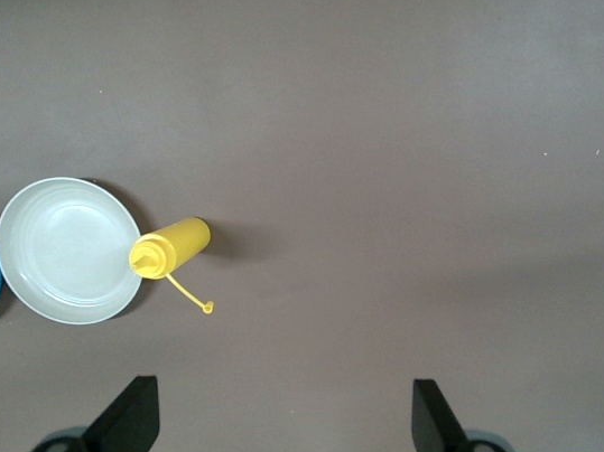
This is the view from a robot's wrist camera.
the surface at 55,24 depth (from camera) = 55 cm
the surface at 315,59 z distance from camera = 54 cm
the surface at 296,198 to the surface at 315,59 straight line = 17 cm
distance camera to the surface at 296,198 = 57 cm
the surface at 574,217 depth estimate = 55 cm
direct distance the surface at 40,67–the surface at 55,24 = 6 cm
